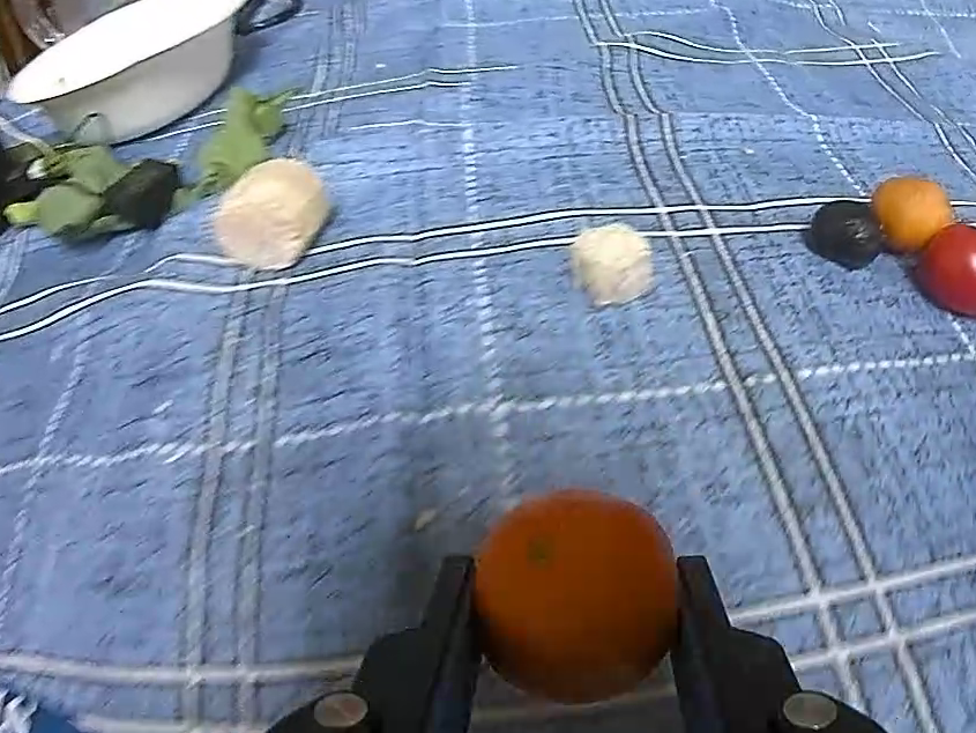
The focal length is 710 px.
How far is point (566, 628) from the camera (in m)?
0.09
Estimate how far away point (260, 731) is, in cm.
12.7
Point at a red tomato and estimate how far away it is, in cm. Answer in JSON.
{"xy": [963, 274], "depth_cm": 19.2}
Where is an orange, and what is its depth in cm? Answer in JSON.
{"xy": [579, 571], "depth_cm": 9.5}
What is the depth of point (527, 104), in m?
0.29
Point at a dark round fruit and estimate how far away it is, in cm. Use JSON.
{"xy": [842, 232], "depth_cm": 21.1}
